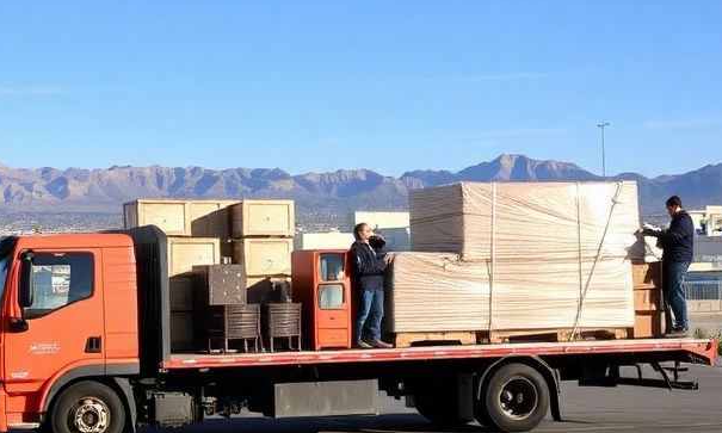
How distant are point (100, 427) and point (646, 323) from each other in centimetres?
760

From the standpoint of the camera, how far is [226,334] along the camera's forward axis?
15969 millimetres

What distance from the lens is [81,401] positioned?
15674 millimetres

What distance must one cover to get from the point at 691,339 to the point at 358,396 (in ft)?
15.7

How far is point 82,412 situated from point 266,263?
118 inches

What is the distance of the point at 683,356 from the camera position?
1795cm

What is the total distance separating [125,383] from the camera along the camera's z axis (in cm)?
1579

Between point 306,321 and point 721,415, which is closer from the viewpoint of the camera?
point 306,321

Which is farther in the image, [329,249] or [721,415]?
[721,415]

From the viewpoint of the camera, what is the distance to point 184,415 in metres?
16.1

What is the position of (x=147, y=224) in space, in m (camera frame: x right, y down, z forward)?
(-2.74, 0.11, 16.52)

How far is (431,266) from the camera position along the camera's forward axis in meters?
16.9

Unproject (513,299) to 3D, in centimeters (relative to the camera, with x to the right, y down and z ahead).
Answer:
(204, 112, 1725)

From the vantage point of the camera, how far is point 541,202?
1746 cm

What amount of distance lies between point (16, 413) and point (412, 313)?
16.8ft

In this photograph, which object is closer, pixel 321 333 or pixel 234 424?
pixel 321 333

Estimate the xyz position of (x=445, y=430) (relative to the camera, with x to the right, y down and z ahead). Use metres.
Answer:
(1.20, 3.02, 18.20)

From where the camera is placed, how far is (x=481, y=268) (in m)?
17.1

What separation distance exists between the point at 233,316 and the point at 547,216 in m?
4.54

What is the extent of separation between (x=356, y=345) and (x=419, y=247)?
208 centimetres

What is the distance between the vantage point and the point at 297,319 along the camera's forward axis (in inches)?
644
